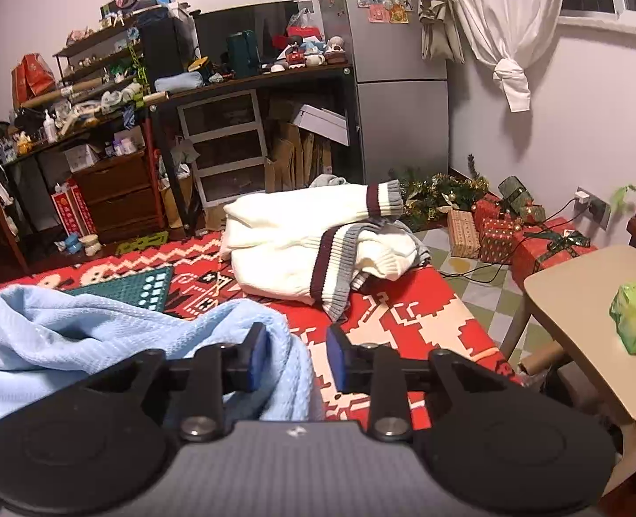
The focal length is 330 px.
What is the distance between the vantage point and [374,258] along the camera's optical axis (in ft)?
1.170

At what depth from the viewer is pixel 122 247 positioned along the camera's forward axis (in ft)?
5.153

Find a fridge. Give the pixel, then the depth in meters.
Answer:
(395, 94), 1.453 meters

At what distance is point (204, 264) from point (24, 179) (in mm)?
2364

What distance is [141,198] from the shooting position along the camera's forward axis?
168.6 cm

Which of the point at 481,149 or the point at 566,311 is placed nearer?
the point at 566,311

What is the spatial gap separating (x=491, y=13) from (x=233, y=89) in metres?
1.189

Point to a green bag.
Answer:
[635, 315]

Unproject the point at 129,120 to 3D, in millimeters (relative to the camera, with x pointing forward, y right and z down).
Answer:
(1402, -935, -704)

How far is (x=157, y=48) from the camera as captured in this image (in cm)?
126.8

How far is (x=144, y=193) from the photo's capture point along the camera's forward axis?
5.488 ft

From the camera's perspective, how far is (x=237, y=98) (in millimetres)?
1687

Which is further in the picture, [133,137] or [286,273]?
[133,137]

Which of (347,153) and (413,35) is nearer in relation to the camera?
(413,35)

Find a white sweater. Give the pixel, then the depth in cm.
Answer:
(307,244), 39.5 cm

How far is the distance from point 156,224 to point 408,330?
1.762m

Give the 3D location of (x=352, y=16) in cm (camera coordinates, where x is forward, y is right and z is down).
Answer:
(123.3, 17.0, -109.3)

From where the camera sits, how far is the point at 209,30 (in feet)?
4.912

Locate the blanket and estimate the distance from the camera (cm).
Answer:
(418,315), 34.9 cm

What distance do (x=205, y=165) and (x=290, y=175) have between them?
0.530 m

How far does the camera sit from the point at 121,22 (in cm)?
127.4

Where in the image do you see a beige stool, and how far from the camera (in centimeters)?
(580,288), 47.0 centimeters
